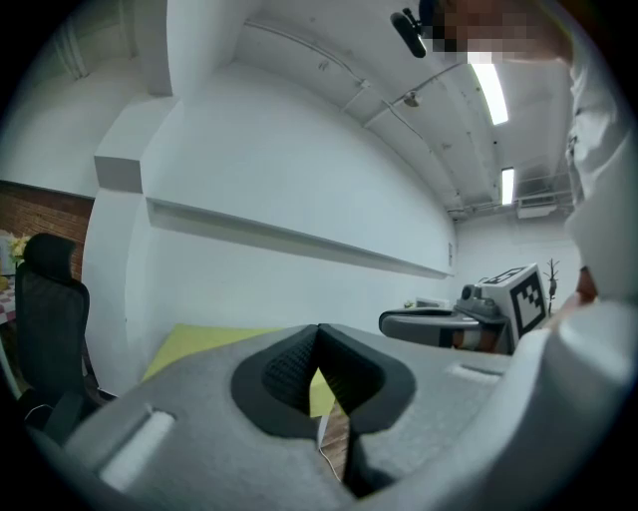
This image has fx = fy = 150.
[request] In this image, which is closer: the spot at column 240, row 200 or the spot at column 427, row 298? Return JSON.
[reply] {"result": "spot at column 240, row 200"}
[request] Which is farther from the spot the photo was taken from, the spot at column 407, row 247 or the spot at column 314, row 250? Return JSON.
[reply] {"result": "spot at column 407, row 247"}
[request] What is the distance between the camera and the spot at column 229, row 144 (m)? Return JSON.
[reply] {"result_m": 0.83}
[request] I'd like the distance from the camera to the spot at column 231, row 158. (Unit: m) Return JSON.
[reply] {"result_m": 0.84}
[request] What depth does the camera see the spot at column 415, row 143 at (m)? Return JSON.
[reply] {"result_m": 1.66}
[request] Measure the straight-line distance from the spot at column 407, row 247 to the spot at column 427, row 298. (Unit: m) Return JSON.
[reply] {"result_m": 0.79}
